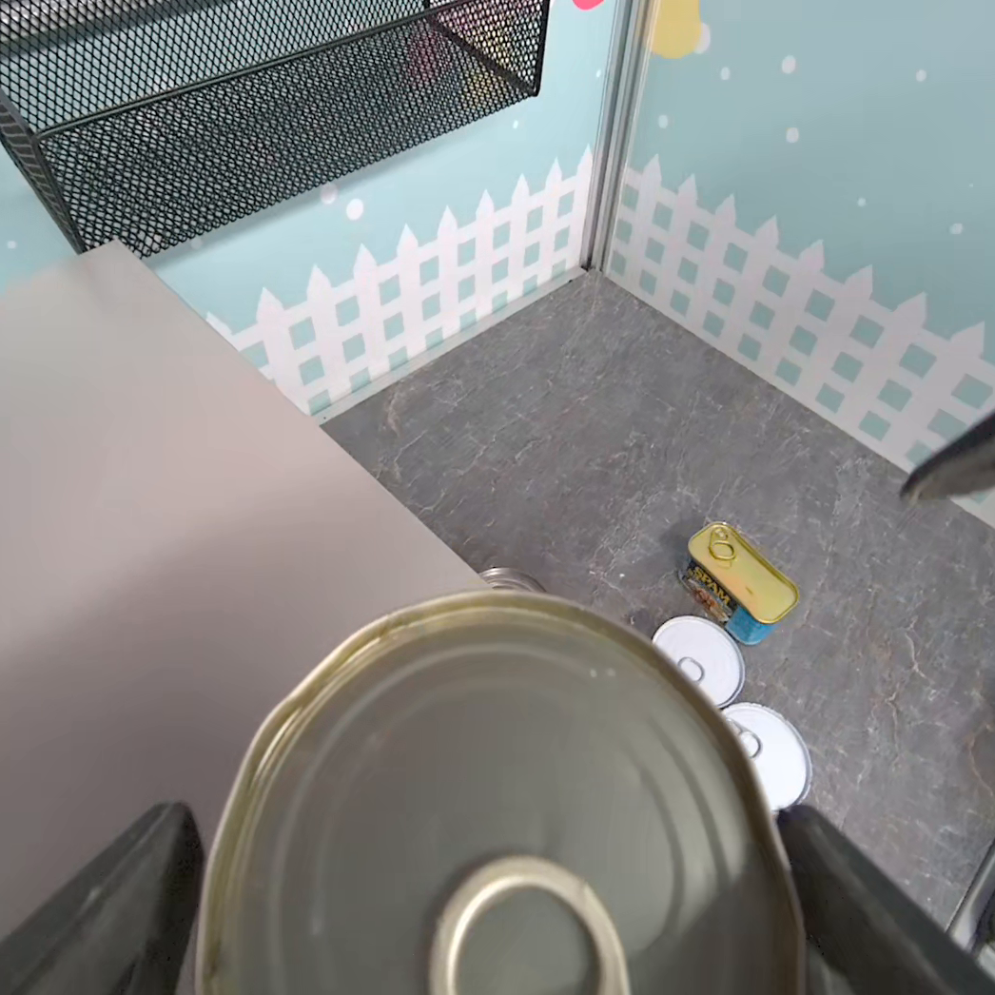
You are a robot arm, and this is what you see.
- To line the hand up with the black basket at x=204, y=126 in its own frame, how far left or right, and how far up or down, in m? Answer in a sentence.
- Move the gripper 0.151 meters to the left and 0.093 meters up.
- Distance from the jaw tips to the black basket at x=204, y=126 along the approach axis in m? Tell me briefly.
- Still 0.346 meters.
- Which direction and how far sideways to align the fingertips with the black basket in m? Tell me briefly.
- Looks like 0.151 meters to the left.
